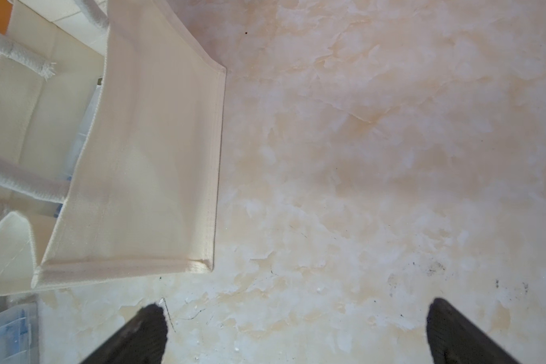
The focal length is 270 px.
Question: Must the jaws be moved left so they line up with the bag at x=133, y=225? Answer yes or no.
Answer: yes

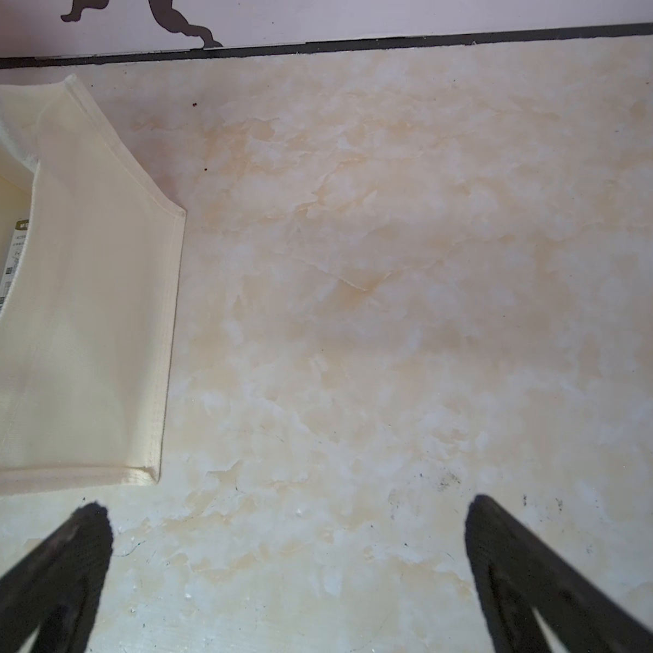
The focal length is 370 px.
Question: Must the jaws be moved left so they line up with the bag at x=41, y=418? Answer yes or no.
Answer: yes

